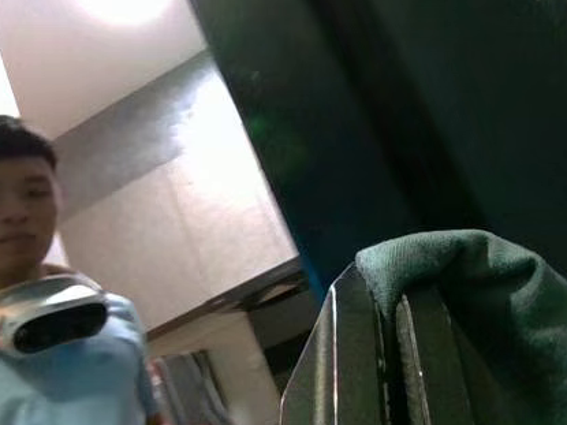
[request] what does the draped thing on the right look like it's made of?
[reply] it looks like soft woven or knit fabric.
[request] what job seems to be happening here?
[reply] picking up or handling a cloth
[request] How far away from the viewer does the surface at (420, 421) sit? Answer in cm.
[reply] 6.7cm
[request] At what distance from the camera does the garment at (563, 391) appear? Answer in cm.
[reply] 9.8cm
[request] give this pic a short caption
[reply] tilted view of a gripper with green fabric, person at left
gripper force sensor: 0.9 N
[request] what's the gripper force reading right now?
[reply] 0.9 N
